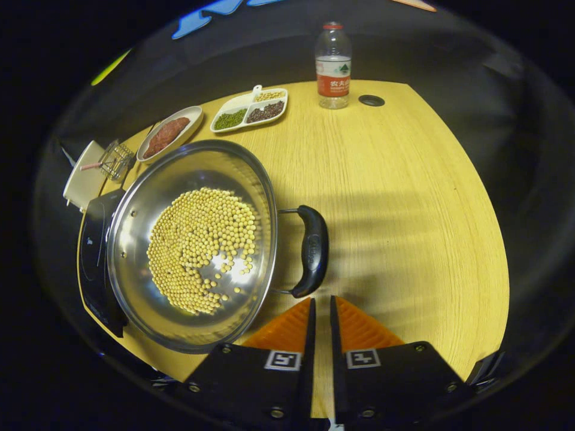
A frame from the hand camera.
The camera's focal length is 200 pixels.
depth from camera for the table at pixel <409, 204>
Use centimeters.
roughly 20.6 centimeters
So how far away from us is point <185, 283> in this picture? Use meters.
roughly 0.217 meters
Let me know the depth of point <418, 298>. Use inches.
roughly 6.2 inches
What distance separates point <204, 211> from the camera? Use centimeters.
roughly 25.7 centimeters
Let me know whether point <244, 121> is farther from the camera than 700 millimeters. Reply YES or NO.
NO
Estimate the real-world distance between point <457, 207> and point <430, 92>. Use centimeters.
roughly 43.2 centimeters
